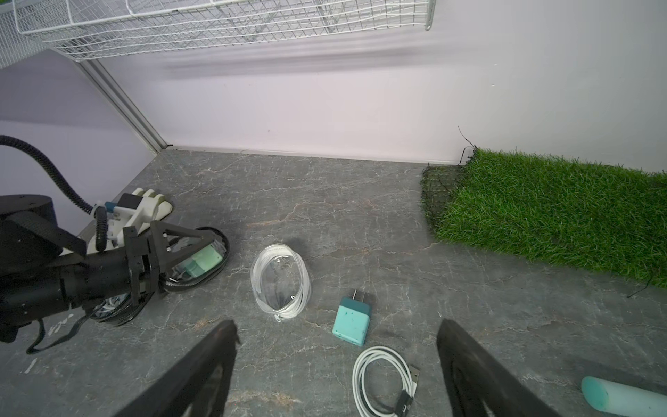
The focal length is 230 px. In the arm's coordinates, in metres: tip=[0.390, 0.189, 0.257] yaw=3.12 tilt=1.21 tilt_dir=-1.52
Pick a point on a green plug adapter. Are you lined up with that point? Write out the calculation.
Green plug adapter: at (353, 316)
Where the gripper would land if lowered straight down: (372, 397)
Offset right in the image ≈ -0.017 m
Offset up in the image ≈ 0.076 m
Image right, in the arm's axes = (cos(yaw), sin(yaw)) = (cos(3.12), sin(3.12)) = (-1.000, 0.022)
Image up, in the arm's axes = (-sin(yaw), cos(yaw)) = (-0.022, -1.000)
Move = offset right × image right + offset up × image up = -0.017 × (-1.000, 0.022) + 0.076 × (-0.022, -1.000) = (0.015, -0.076) m
New position = tip + move = (0.390, 0.189) + (0.015, -0.076) = (0.405, 0.113) m
Distance to move = √(0.015² + (-0.076)²) = 0.077 m
Lined up (within 0.02 m)? 0.077 ≥ 0.02, so no
